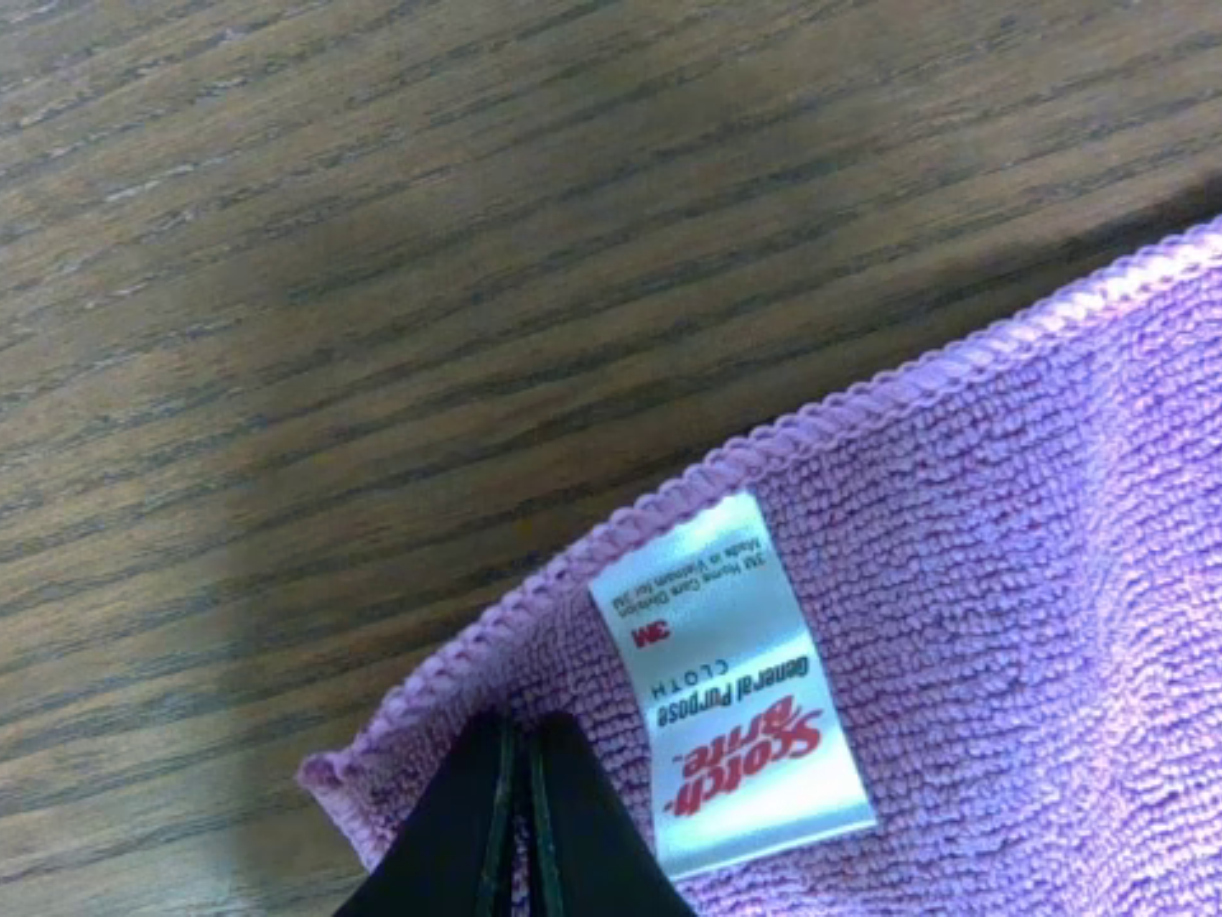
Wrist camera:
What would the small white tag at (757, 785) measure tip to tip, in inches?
1.5 in
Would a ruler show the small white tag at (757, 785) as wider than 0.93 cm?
Yep
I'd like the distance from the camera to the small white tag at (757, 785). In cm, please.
9.3 cm
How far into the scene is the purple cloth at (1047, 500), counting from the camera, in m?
0.089 m
